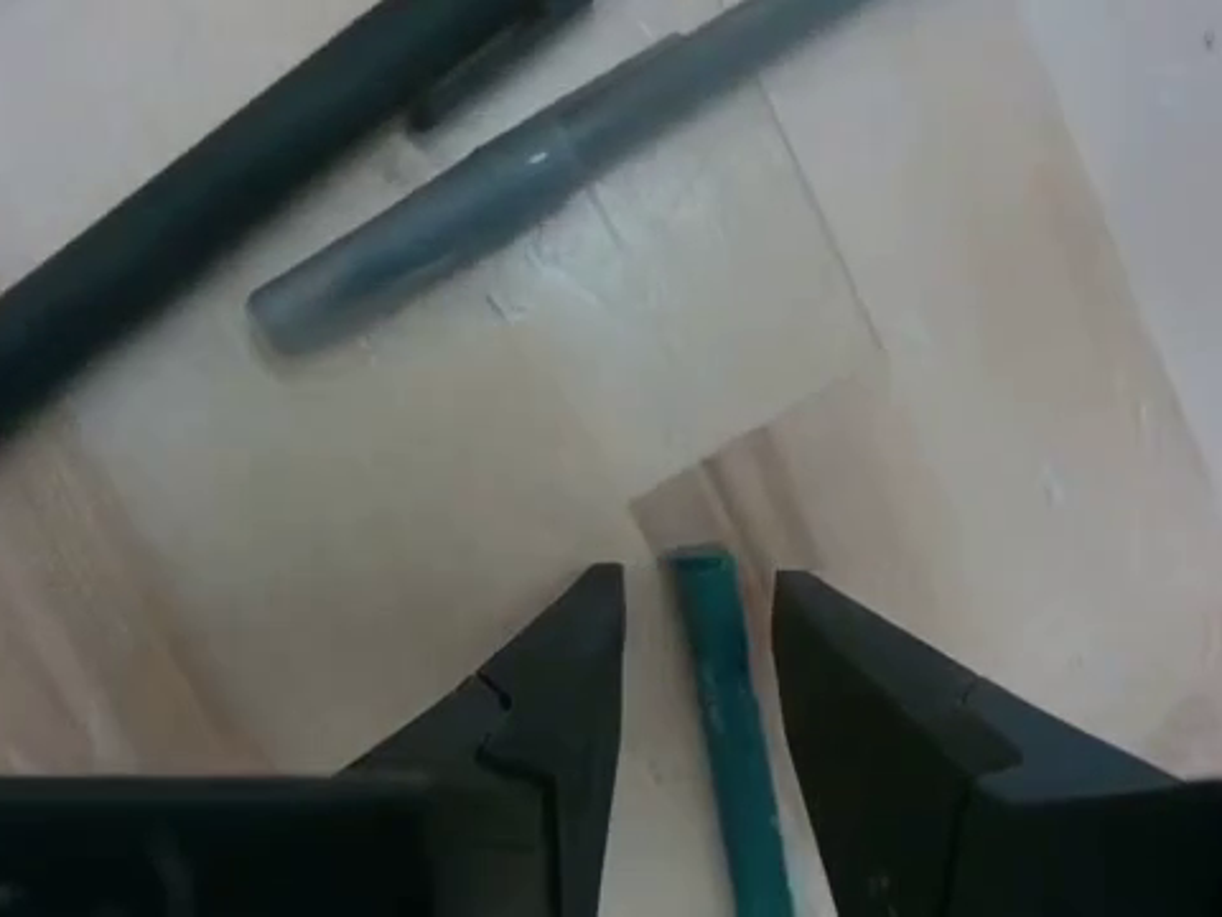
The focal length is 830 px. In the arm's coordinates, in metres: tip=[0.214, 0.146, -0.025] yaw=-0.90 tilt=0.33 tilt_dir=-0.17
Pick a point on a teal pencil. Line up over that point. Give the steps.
Teal pencil: at (724, 739)
Where the gripper would land: (698, 604)
Offset right in the picture ~ -0.001 m
Offset up in the picture ~ -0.014 m
Picture right, in the arm's axes = (cos(yaw), sin(yaw)) = (cos(-0.90), sin(-0.90)) = (0.622, -0.783)
Picture up, in the arm's axes = (-sin(yaw), cos(yaw)) = (0.783, 0.622)
Move = offset right * picture right + offset up * picture up = -0.001 * (0.622, -0.783) + (-0.014) * (0.783, 0.622) = (-0.012, -0.008) m
Target = tip + move = (0.214, 0.146) + (-0.012, -0.008) = (0.202, 0.138) m
Length of the move = sqrt((-0.012)**2 + (-0.008)**2) = 0.014 m
Already lined up (within 0.02 m)? 0.014 < 0.02, so yes
